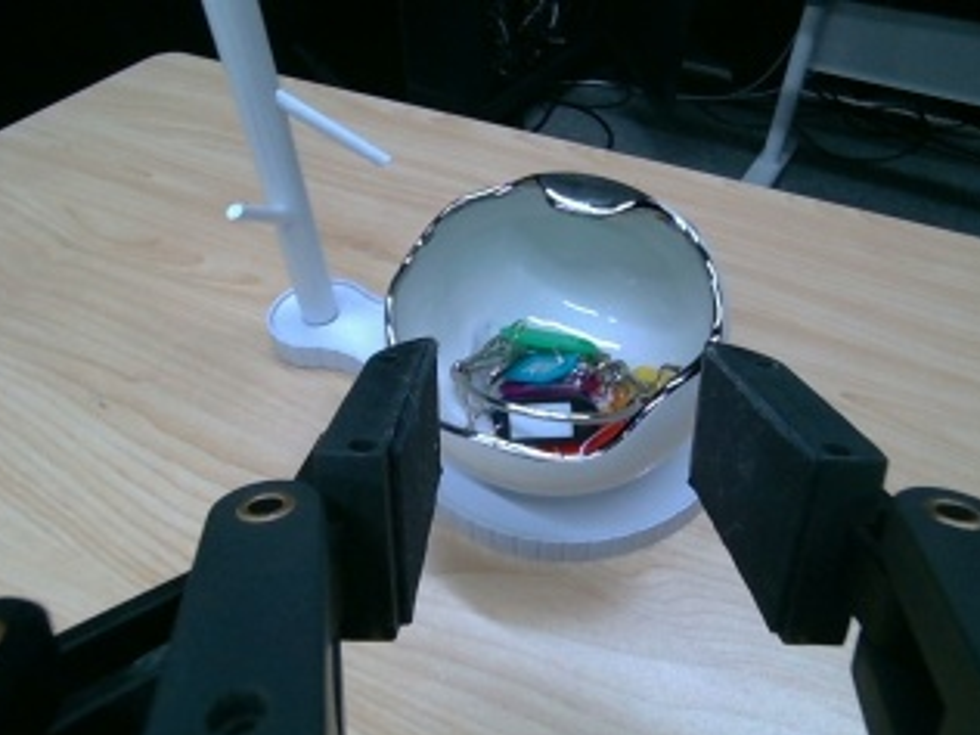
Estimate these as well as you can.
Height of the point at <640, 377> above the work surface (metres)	0.040
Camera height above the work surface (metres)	0.264
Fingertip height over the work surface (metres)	0.176
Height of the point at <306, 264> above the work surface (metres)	0.053
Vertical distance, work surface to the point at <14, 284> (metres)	0.000
